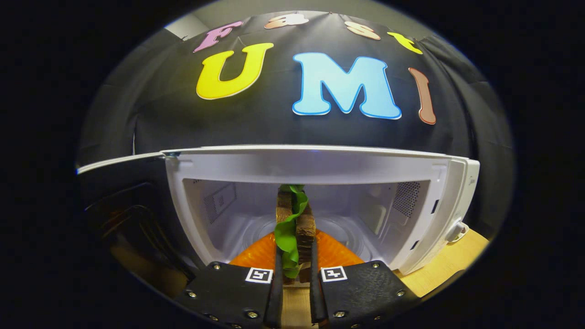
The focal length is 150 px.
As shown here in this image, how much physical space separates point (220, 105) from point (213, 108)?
0.027m

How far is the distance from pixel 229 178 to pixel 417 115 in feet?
1.979

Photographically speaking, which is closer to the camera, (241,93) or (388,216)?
(388,216)

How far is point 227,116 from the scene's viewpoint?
41.0 cm

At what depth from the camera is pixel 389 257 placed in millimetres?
159

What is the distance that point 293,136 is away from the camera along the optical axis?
16.29 inches

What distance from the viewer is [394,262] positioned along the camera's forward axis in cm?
14.7

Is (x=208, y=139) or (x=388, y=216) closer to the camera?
(x=388, y=216)

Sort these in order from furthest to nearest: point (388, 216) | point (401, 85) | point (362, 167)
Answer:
1. point (401, 85)
2. point (388, 216)
3. point (362, 167)

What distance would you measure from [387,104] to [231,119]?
0.491 metres

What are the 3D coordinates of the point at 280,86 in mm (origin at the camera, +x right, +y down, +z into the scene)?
(-47, -292, 386)

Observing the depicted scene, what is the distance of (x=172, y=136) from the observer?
1.388ft

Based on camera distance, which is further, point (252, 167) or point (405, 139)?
point (405, 139)

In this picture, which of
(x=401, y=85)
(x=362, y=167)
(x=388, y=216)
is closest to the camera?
(x=362, y=167)

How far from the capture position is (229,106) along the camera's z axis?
0.402 m

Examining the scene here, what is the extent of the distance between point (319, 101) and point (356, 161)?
1.174 ft

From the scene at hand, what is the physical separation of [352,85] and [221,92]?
42.2cm

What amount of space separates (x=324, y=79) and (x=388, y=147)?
0.312 m

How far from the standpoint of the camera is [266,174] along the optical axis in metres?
0.109

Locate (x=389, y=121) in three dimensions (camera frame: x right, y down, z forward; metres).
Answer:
(0.290, -0.174, 0.378)

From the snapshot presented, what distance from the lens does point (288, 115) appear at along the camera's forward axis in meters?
0.402

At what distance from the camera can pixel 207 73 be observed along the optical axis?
0.377 metres

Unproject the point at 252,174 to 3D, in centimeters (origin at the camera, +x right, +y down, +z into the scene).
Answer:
(-3.3, 0.3, 10.9)
